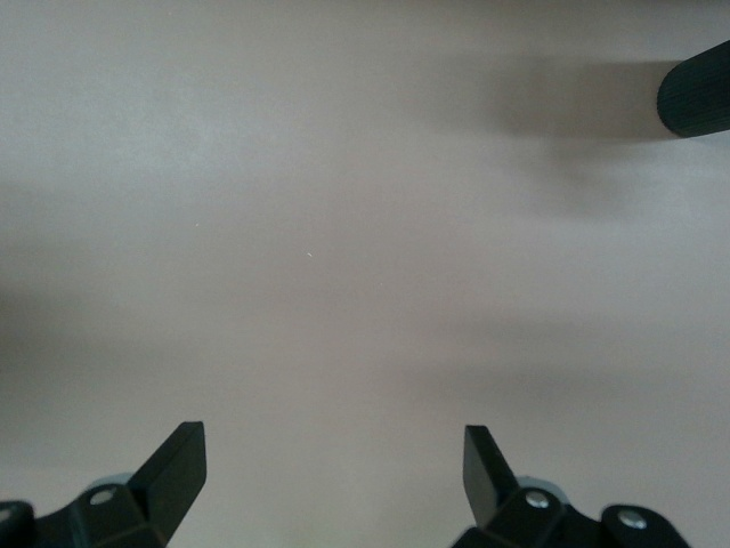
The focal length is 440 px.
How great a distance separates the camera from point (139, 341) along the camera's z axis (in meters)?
0.593

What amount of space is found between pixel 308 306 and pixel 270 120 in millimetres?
243

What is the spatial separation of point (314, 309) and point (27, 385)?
40.7 cm

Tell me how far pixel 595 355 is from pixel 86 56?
0.766 m

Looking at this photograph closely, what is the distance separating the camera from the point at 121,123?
1.799ft

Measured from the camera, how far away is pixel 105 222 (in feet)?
1.860

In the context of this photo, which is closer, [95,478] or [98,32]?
[98,32]

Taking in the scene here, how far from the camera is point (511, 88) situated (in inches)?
21.74

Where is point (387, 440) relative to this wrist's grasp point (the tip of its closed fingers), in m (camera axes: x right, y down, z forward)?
(0.038, 0.172, 0.459)

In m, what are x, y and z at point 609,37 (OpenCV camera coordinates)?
(0.302, -0.298, 0.545)

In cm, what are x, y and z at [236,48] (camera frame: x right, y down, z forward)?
(-16.1, -27.9, 53.8)

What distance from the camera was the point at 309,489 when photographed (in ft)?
2.072

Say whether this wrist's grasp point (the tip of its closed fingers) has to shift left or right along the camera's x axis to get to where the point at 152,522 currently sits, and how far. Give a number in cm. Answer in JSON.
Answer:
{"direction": "left", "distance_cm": 4.7}

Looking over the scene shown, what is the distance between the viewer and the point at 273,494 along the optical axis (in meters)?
0.632

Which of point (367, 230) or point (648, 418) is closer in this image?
point (367, 230)

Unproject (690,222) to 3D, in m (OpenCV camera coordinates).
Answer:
(0.431, -0.072, 0.583)

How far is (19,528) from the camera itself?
0.100m

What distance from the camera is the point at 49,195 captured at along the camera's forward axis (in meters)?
0.560

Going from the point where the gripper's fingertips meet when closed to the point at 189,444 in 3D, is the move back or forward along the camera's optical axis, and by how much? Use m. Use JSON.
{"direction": "back", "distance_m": 0.027}

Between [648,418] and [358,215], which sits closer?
[358,215]

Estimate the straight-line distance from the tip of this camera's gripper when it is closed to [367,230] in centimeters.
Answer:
43.0

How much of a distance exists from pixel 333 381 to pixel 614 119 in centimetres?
50.4

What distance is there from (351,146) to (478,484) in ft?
1.599

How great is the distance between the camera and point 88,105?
1.785 feet

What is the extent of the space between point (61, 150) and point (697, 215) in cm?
83.0
